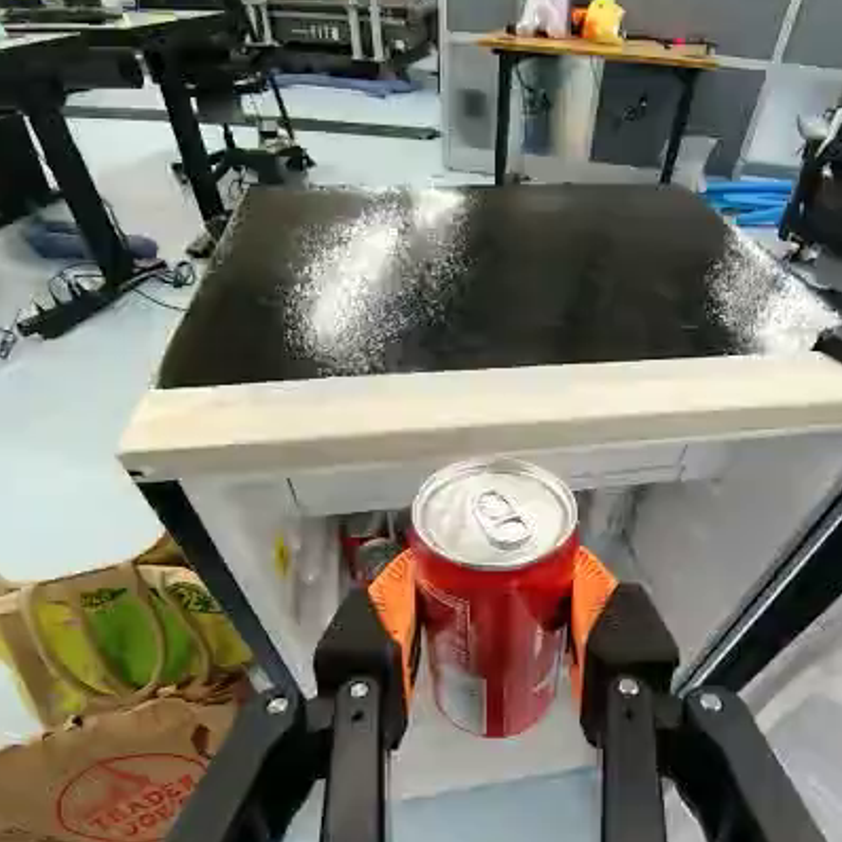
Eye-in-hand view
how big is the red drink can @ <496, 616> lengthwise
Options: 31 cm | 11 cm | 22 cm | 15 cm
11 cm
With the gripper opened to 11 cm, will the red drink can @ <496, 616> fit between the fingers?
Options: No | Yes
Yes
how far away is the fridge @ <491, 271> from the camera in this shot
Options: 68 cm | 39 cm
39 cm
